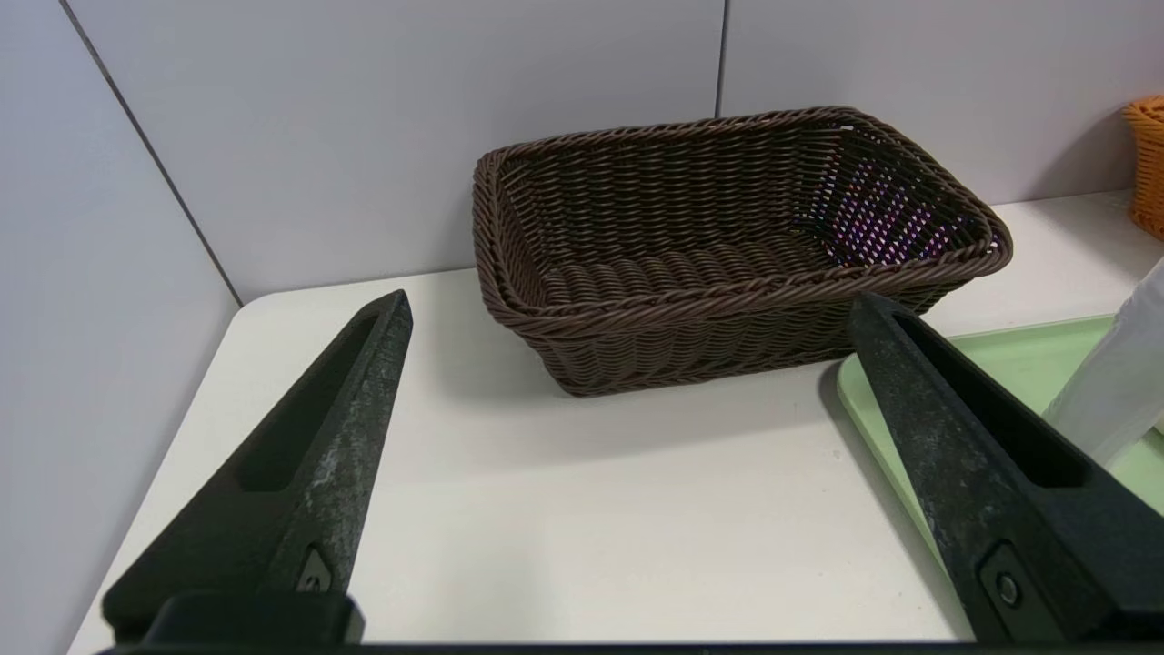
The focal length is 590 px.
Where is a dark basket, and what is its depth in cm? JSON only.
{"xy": [685, 242], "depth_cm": 47.8}
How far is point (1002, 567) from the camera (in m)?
0.076
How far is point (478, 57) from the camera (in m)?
0.393
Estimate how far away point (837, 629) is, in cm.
26.7
